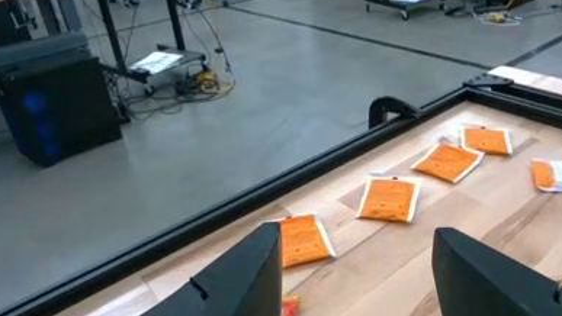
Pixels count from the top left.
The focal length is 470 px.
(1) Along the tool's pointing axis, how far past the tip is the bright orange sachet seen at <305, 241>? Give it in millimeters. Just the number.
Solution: 342
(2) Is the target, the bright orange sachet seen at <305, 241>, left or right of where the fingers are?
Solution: left
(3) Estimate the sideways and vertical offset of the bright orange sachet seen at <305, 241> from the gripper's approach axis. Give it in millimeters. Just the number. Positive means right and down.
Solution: -27, 191
